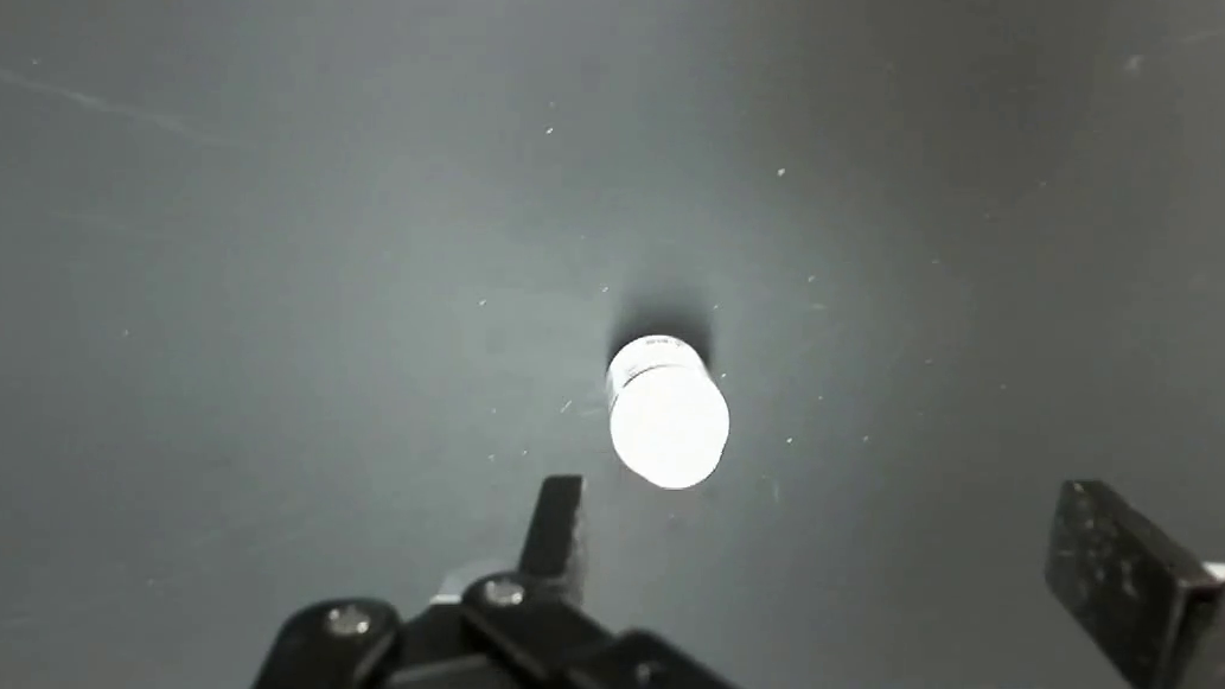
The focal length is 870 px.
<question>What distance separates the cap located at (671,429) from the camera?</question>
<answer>Roughly 402mm.</answer>
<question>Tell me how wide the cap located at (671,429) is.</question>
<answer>Roughly 55mm.</answer>
